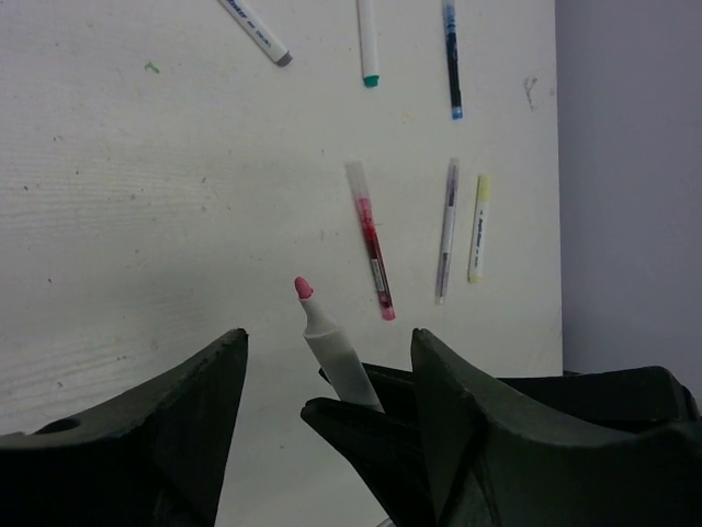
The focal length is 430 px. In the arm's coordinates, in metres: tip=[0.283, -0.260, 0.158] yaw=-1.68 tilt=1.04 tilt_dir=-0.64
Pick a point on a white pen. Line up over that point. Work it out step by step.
White pen: at (247, 17)
Where the gripper would land: (176, 304)
Offset right in the picture ≈ 0.041 m
Offset up in the picture ≈ 0.190 m
Picture right, in the arm's axes = (cos(yaw), sin(yaw)) = (cos(-1.68), sin(-1.68)) = (-0.109, -0.994)
Picture up, in the arm's axes = (-sin(yaw), cos(yaw)) = (0.994, -0.109)
Move = offset right · picture right + offset up · picture up = 0.041 · (-0.109, -0.994) + 0.190 · (0.994, -0.109) = (0.184, -0.061) m
Target = tip + move = (0.283, -0.260) + (0.184, -0.061) = (0.467, -0.321) m
Length of the move = √(0.184² + (-0.061)²) = 0.194 m
Lined up to begin with (within 0.02 m)? 0.194 ≥ 0.02, so no
